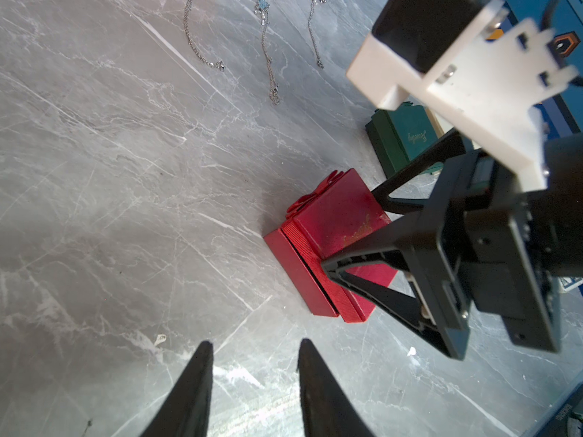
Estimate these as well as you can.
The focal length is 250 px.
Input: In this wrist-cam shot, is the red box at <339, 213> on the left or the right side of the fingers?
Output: Right.
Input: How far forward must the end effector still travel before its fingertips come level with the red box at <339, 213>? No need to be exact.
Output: 0.11 m.
